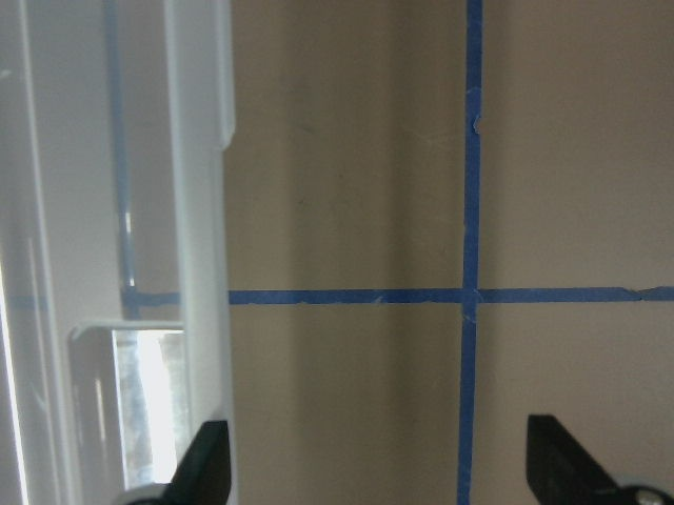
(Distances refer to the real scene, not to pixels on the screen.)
distance point (601, 186) to point (586, 156):
2.3 centimeters
point (375, 323) camera depth:
34.3 centimeters
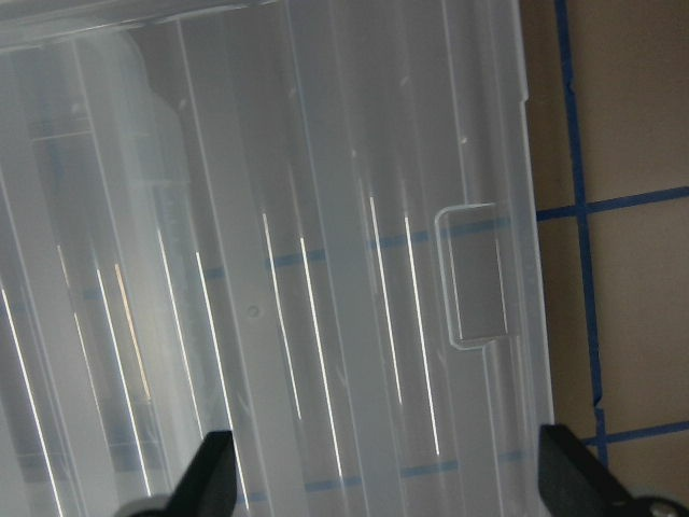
distance point (649, 103) to point (547, 98):
9.5 centimeters
point (547, 98) camera depth:
46.1 centimeters
